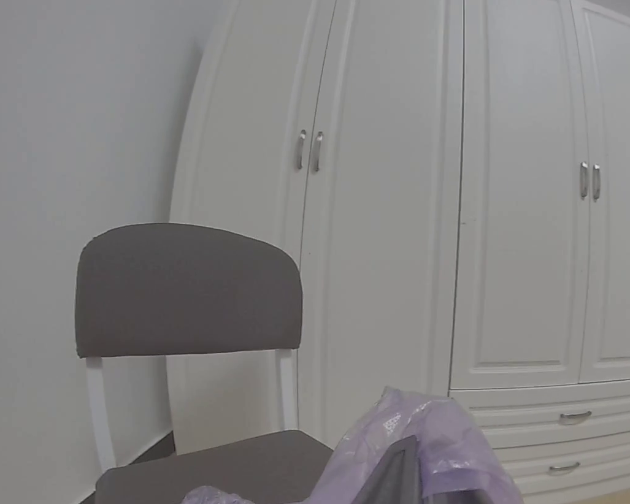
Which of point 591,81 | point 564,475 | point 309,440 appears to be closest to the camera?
point 309,440

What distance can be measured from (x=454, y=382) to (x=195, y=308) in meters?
0.631

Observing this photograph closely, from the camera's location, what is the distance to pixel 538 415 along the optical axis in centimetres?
65.4

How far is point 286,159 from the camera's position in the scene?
0.857 m

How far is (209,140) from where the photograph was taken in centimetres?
91.4

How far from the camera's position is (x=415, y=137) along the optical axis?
0.790m

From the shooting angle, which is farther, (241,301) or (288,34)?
(288,34)

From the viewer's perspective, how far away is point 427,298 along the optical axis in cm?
75.5

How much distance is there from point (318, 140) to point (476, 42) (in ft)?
1.840

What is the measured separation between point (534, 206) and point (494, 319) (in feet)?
1.082

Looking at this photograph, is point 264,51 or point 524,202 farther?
point 264,51

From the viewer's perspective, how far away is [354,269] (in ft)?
2.623

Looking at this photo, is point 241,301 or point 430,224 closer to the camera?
point 241,301

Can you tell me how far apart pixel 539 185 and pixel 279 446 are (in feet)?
2.863

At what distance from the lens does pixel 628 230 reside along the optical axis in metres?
0.633

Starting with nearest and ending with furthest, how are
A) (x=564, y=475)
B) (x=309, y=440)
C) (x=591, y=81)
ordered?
(x=309, y=440)
(x=564, y=475)
(x=591, y=81)

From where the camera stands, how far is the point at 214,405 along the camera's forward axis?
856 mm

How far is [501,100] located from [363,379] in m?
0.861

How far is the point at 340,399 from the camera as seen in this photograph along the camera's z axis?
0.786 meters

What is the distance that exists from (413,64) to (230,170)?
1.907 ft

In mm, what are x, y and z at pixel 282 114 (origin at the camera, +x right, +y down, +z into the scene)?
(-102, -376, 872)

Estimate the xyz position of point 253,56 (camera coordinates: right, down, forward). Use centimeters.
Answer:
(-21.4, -58.0, 91.2)

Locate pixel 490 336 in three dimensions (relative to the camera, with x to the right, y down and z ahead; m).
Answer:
(0.442, 0.218, 0.712)
